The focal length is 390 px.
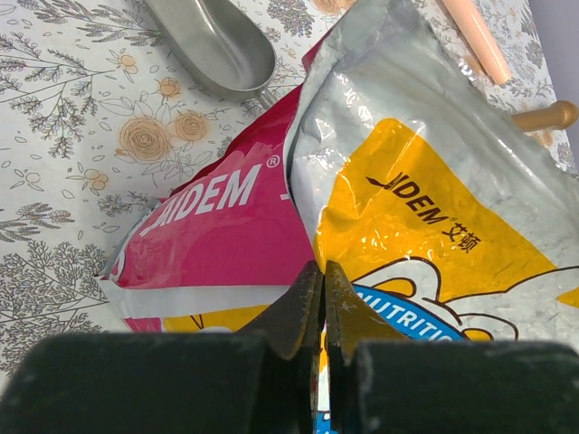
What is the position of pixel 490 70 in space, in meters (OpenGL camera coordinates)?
(0.318, 0.233, -0.586)

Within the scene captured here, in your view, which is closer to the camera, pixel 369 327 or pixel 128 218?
pixel 369 327

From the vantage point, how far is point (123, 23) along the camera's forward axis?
0.355 meters

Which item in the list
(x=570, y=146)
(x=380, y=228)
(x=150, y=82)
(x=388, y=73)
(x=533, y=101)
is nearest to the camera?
(x=388, y=73)

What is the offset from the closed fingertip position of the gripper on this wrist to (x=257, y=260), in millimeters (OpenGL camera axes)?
(-25, 3, -9)

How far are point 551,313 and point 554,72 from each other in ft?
2.477

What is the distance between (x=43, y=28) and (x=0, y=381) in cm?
26.1

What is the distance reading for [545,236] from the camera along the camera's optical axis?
137 mm

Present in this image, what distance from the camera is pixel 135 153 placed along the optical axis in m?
0.335

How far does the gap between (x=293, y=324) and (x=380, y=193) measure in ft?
0.200

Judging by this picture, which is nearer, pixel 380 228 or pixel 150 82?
pixel 380 228

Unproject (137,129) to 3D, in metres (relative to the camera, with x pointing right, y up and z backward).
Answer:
(-0.126, 0.073, -0.340)

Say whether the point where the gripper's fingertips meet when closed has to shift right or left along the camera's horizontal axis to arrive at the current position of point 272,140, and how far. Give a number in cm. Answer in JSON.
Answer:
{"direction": "left", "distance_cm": 2.0}

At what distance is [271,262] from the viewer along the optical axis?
0.501ft

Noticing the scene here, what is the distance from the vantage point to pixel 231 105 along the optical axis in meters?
0.383

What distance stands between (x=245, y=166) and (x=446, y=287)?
101 millimetres

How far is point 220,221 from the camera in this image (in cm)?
17.3

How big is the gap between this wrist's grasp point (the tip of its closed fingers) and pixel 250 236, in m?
0.033

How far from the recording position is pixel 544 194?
126mm

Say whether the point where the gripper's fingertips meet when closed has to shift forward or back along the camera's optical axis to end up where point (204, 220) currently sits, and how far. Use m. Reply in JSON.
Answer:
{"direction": "forward", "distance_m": 0.036}

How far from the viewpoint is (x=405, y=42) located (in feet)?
0.361

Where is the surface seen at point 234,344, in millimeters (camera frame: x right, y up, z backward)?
(-5, -11, -35)

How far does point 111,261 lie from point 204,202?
14.9 cm

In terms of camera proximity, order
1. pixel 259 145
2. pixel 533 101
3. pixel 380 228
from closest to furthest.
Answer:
pixel 380 228, pixel 259 145, pixel 533 101

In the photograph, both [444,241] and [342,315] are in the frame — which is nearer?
[342,315]

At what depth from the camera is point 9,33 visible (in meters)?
0.316

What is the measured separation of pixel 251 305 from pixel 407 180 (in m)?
0.081
